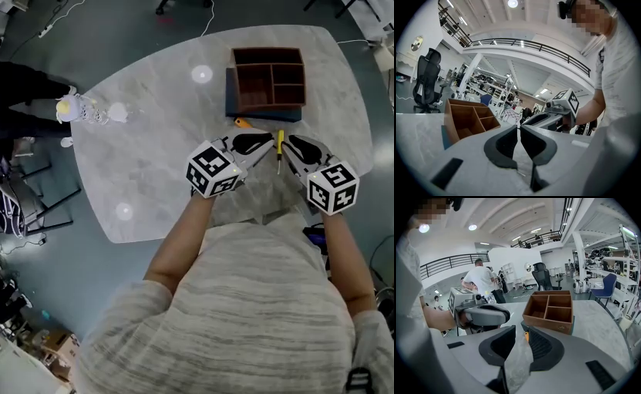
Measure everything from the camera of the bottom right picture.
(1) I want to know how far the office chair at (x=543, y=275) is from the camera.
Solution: 1.17 m
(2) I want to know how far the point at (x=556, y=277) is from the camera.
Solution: 4.21 m
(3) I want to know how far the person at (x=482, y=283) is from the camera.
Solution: 1.14 m
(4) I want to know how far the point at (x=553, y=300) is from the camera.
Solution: 0.25 m
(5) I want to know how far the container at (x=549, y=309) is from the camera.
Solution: 0.23 m
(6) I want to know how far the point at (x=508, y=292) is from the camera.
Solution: 4.19 m
